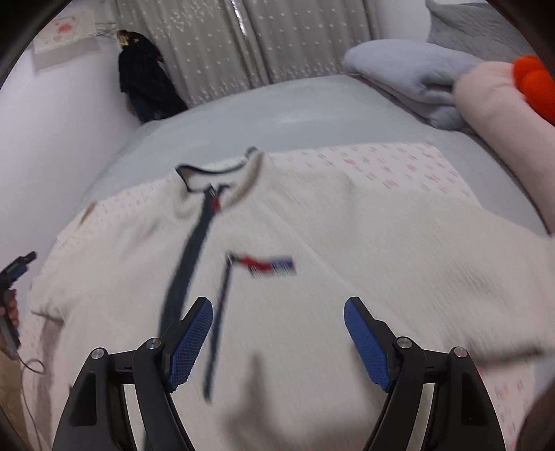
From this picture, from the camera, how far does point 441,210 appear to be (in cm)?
20.4

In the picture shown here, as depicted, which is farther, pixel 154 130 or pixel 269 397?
pixel 154 130

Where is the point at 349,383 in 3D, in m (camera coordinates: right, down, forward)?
(0.048, 0.095, 0.120)

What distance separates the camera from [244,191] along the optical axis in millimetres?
266

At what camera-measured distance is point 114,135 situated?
136.9 cm

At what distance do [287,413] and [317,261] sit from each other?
12.8cm

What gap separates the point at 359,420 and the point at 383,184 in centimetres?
26.2

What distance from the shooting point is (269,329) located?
0.520 ft

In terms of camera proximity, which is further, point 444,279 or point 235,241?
point 235,241

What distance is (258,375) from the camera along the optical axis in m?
0.136

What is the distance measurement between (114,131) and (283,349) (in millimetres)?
2282

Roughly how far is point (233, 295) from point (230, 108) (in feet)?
2.815

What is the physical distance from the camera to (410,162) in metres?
0.273

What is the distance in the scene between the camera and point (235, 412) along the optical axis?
0.388ft

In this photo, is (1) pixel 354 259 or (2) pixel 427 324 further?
(1) pixel 354 259

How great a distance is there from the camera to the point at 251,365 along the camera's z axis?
0.465 ft

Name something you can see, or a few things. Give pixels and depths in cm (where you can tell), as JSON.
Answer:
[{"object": "peach cushion", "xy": [496, 108]}, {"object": "cream zip-up sweater", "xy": [312, 236], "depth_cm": 20.8}, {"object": "dark garment", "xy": [146, 80]}, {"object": "light grey sheet", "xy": [278, 115], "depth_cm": 53.3}, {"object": "grey pillow", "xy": [409, 73]}, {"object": "patterned cloth", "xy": [399, 163], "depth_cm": 27.6}]

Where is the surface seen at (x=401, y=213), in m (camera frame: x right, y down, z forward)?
(0.138, -0.036, 0.216)
